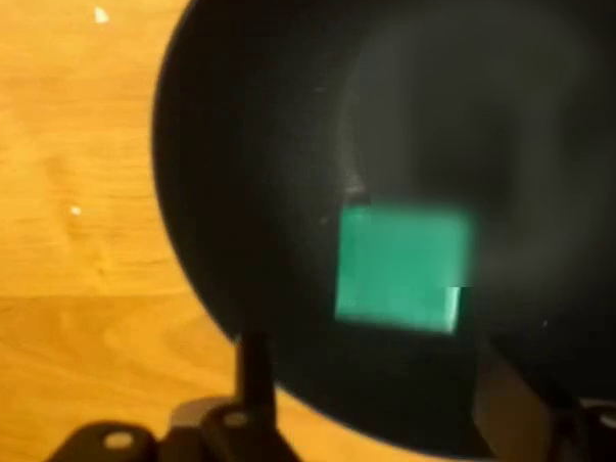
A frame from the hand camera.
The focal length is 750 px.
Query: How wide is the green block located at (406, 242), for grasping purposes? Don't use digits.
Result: fifty millimetres
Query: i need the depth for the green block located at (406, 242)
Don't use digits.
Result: two hundred eighty millimetres
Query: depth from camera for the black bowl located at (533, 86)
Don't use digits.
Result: two hundred thirty-six millimetres
